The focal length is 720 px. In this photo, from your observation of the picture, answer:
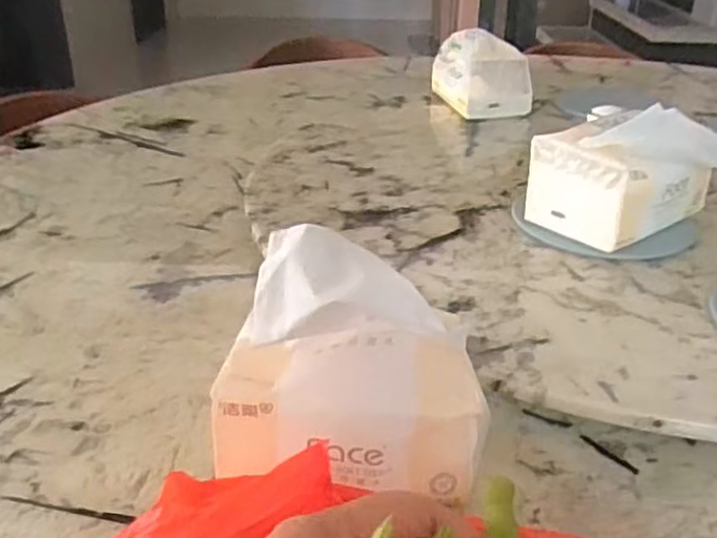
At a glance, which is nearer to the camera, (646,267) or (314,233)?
(314,233)

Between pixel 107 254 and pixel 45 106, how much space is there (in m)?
0.902

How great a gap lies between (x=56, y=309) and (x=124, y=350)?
0.309 ft

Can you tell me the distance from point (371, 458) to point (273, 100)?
2.933 feet

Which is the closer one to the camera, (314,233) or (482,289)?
(314,233)

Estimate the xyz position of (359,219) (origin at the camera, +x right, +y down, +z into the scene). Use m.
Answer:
(0.000, -0.046, 0.661)

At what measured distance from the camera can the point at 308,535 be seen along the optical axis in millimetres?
217

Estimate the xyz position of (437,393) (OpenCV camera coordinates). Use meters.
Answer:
(0.041, 0.064, 0.371)

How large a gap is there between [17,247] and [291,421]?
46.2 centimetres

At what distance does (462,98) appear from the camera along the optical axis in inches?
36.62

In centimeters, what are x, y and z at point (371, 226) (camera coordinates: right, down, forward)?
(1.2, -3.8, 64.4)

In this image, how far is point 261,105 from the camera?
1.144m

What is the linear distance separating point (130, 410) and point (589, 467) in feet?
0.966

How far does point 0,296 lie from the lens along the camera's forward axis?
618mm

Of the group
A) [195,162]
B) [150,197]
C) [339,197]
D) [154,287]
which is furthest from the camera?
[195,162]

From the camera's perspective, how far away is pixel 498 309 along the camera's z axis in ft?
1.717

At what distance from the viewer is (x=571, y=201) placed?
0.595 metres

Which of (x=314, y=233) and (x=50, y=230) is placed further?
(x=50, y=230)

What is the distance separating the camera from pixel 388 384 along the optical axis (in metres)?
0.374

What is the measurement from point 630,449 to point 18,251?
1.881 ft

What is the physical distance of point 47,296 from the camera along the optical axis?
0.615m

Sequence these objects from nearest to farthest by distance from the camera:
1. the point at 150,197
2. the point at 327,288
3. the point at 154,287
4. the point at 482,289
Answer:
the point at 327,288, the point at 482,289, the point at 154,287, the point at 150,197

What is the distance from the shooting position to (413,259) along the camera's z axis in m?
0.593
